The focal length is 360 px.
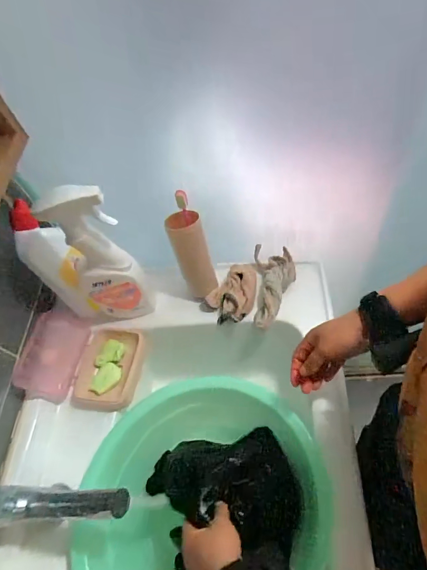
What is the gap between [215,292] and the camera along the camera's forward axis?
663mm

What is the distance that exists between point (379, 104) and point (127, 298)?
0.501 meters

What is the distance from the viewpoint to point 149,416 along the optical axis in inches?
22.90

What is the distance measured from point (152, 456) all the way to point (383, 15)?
721 millimetres

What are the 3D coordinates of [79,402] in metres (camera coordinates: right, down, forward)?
(-0.197, 0.181, 0.607)

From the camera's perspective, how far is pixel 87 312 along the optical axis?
2.240 ft

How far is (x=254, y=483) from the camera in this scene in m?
0.499

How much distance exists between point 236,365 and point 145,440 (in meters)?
0.203

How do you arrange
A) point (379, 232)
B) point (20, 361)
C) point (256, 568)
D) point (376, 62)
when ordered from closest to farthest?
point (256, 568), point (376, 62), point (20, 361), point (379, 232)

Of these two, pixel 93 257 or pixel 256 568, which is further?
pixel 93 257

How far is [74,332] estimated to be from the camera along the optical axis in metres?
0.669

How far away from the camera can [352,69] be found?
0.470 m

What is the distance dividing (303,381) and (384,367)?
0.111 metres

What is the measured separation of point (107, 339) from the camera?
2.143 feet

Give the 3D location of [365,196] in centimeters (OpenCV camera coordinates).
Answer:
(28.2, -16.4, 62.4)

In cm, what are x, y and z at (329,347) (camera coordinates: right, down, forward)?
(15.3, 7.9, 44.8)

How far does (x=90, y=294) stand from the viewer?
24.44 inches

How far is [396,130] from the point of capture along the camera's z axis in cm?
54.0

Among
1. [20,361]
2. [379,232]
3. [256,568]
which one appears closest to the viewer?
[256,568]

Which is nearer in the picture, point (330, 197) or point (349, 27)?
point (349, 27)

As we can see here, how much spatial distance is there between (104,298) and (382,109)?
0.531 meters

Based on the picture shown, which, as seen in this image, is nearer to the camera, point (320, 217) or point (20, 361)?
point (20, 361)

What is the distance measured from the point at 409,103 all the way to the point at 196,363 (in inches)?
22.53
